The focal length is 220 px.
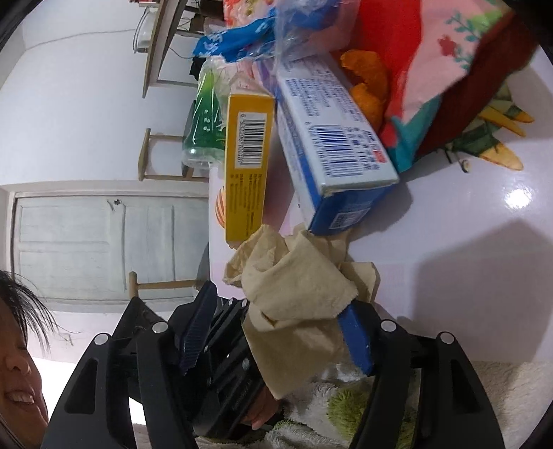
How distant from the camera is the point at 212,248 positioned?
1.113ft

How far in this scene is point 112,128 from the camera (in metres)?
1.110

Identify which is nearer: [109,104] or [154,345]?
[154,345]

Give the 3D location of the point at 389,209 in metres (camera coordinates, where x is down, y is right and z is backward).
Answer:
(-0.007, 0.053, -0.093)

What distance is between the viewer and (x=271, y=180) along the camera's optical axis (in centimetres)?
18.8

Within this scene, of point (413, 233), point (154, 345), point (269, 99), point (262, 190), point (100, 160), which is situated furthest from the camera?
point (100, 160)

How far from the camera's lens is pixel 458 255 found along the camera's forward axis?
63 mm

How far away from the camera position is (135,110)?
1.195 meters

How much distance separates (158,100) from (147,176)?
66.8 centimetres

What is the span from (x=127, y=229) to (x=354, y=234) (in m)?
1.714

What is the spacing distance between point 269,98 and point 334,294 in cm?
10.9

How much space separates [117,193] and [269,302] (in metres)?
1.708

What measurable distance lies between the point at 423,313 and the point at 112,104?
1900 millimetres

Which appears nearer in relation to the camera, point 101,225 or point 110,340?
point 110,340

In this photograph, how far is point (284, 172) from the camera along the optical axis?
171 millimetres

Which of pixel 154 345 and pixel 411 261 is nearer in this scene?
pixel 154 345

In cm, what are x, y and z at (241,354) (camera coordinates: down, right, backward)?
(7.7, -2.0, -11.2)

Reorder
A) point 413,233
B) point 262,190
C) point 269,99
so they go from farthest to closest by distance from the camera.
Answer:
point 262,190 → point 269,99 → point 413,233

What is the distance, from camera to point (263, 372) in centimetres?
8.9

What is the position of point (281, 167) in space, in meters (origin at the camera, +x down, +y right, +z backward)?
(-0.046, 0.004, -0.174)

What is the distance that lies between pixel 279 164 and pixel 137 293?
2.757ft

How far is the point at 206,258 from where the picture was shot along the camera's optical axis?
590 mm

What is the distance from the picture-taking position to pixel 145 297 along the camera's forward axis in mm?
1385
